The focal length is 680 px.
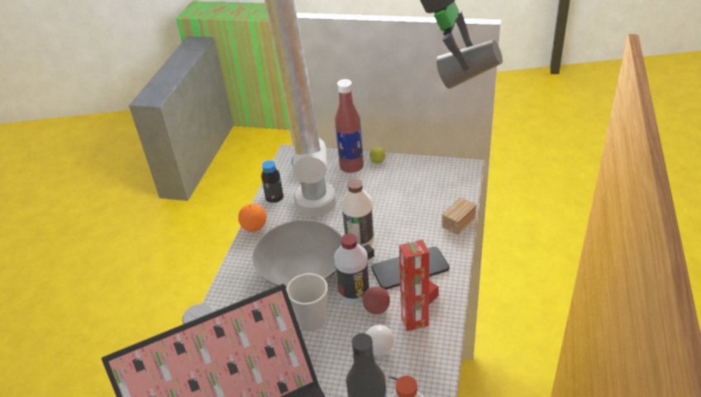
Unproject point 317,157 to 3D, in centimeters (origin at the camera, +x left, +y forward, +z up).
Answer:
(7.0, 141.8, 8.6)

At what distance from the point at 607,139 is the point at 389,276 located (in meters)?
0.60

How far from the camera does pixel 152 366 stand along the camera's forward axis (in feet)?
3.51

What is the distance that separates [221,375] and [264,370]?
0.07 metres

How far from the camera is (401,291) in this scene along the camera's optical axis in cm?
122.1

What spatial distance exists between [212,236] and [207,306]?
1.73 m

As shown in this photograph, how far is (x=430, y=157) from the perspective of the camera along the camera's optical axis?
5.424 ft

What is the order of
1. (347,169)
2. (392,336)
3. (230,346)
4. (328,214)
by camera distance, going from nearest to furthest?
(230,346) → (392,336) → (328,214) → (347,169)

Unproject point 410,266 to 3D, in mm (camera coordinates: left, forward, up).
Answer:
(-101, 1144, -115)

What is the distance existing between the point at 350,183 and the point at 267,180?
9.90 inches

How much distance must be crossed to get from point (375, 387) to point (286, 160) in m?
0.81

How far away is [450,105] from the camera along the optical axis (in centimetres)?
167.6

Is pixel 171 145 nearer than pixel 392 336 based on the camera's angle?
No

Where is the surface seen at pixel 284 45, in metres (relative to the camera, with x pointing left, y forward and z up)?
(0.122, 1.260, 0.284)

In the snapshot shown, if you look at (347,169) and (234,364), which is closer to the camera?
(234,364)

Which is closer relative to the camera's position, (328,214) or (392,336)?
(392,336)

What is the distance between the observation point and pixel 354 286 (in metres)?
1.28

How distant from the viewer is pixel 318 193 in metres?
1.50

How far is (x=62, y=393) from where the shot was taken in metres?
2.33

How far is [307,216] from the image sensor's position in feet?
4.96

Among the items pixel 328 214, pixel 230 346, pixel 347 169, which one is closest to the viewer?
pixel 230 346

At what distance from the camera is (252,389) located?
112.6cm

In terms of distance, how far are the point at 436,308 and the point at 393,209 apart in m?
0.30
